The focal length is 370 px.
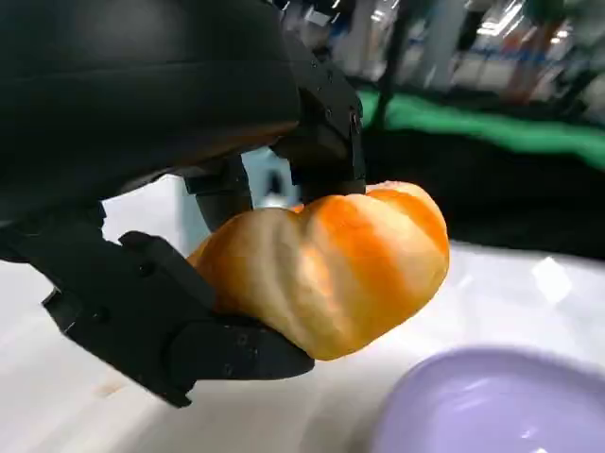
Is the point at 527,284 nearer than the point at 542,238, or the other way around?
the point at 527,284

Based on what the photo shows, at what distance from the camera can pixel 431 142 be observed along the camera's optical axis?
0.714m

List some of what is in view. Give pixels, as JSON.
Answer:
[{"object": "bread", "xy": [326, 269]}]

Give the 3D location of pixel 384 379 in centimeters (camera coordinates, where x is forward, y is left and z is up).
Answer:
(22.8, -4.7, -9.4)

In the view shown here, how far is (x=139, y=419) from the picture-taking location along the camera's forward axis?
181mm

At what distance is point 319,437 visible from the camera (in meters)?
0.186

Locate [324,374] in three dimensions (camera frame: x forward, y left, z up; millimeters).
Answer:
(226, -10, -89)

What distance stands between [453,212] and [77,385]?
0.642 m

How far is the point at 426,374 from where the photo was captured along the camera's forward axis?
0.198 meters

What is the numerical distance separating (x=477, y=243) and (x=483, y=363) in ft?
1.685

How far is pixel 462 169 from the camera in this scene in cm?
68.5

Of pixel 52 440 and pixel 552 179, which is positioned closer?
pixel 52 440

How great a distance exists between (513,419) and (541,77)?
1.009 metres

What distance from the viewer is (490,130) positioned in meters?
0.699

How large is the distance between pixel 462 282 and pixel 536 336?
80 millimetres

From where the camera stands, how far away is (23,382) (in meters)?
0.190

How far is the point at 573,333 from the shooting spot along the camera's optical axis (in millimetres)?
304
